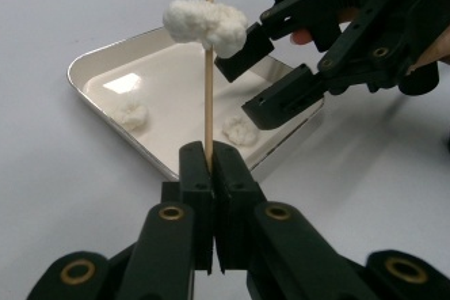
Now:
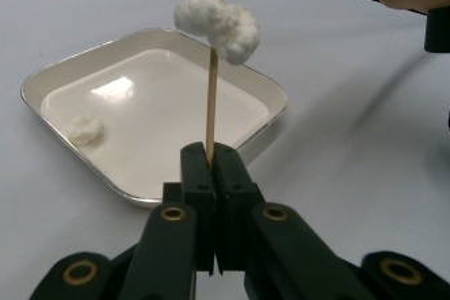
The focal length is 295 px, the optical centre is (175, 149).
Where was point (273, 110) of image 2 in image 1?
hidden
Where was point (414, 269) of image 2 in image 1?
on the gripper
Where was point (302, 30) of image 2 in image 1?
hidden
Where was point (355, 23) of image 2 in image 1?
hidden
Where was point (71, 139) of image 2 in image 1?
[119, 123]
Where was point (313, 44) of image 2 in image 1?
hidden
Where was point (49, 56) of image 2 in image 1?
[85, 43]
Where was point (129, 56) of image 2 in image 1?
[164, 47]
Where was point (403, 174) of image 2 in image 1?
[437, 170]
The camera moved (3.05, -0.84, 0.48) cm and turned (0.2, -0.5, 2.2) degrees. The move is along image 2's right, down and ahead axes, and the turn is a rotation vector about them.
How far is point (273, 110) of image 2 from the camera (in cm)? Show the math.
Match in image 1: hidden, so can't triangulate
Depth by eye ~ 22.1 cm
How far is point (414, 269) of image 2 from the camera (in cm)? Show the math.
Match in image 1: it moves with the camera, so can't triangulate
Depth by eye ~ 5.5 cm
